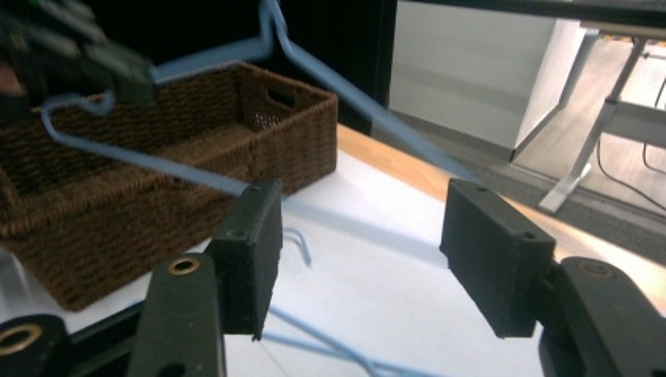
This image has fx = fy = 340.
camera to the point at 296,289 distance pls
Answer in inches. about 14.2 inches
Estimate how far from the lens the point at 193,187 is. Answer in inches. about 14.5 inches
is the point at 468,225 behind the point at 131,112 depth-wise nope
